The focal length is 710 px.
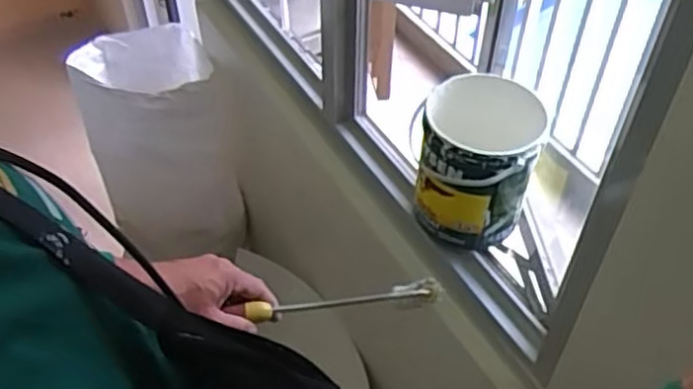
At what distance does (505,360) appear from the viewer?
3.292 ft

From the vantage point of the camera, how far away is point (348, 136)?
4.196 feet

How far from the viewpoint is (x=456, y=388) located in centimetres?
103.2

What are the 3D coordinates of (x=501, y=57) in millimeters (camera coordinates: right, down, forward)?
(276, -243, 1260)

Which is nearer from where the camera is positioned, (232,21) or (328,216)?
(232,21)

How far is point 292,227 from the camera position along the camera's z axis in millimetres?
1894

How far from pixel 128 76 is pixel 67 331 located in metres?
1.721

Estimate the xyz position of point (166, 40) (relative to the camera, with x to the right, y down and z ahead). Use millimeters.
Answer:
(-493, -420, 1942)

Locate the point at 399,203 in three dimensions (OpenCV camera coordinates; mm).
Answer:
(88, 16, 1183)

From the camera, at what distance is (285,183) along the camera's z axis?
69.81 inches

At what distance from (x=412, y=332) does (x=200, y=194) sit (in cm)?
99.9

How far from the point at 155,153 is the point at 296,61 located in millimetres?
546

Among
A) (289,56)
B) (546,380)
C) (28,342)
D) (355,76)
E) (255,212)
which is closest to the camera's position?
(28,342)

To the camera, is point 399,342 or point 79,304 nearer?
point 79,304

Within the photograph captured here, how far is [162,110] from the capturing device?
66.49 inches

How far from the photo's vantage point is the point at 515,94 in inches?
39.98

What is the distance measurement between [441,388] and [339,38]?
0.641 meters

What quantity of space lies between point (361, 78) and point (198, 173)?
0.729m

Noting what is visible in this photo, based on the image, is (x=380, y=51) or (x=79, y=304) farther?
(x=380, y=51)

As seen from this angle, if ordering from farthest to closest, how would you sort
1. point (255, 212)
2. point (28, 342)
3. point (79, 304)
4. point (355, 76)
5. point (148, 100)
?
point (255, 212), point (148, 100), point (355, 76), point (79, 304), point (28, 342)

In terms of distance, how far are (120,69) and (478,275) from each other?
125.6 centimetres

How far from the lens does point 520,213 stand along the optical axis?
1102 mm

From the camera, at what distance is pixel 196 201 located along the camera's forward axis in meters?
1.947
